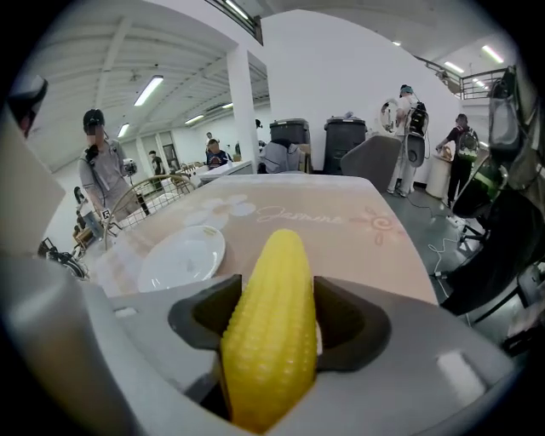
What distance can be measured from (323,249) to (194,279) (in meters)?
0.17

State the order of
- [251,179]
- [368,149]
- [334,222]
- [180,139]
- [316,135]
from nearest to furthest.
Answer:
[334,222], [251,179], [368,149], [316,135], [180,139]

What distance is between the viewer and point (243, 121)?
160.7 cm

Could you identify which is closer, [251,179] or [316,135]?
[251,179]

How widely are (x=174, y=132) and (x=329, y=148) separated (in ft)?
19.67

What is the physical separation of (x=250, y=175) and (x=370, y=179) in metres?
0.73

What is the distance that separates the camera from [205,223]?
254 mm

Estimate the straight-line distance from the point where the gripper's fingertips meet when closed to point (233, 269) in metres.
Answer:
0.07

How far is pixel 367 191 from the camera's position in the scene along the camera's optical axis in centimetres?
30.0

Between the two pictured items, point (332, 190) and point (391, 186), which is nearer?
point (332, 190)

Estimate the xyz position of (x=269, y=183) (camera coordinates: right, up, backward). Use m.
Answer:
(-0.021, 0.099, -0.409)

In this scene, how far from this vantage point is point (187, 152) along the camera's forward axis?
4679 millimetres

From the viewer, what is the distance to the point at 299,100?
1836 millimetres

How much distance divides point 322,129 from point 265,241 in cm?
256.1

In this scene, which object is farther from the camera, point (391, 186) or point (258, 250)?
point (391, 186)

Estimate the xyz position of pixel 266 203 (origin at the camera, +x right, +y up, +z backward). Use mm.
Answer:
(-21, 25, -299)

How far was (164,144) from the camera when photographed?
3962mm

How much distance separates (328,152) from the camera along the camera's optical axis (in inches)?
66.24

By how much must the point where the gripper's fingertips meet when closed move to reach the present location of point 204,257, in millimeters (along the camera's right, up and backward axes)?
(-95, -10, -58)

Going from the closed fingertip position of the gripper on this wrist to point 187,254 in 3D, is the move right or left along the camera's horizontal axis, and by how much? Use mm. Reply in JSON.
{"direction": "left", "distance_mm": 133}

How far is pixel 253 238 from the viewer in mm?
201

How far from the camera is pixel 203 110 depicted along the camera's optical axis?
3615 millimetres

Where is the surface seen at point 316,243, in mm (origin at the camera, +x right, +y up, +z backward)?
(59, -43, -178)

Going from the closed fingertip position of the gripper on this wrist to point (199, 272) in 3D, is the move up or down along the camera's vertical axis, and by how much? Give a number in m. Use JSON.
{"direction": "down", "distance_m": 0.023}

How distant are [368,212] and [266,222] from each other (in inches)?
7.93

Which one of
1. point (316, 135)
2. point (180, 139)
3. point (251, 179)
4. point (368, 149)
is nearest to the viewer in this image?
point (251, 179)

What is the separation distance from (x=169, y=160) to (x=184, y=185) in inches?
123.24
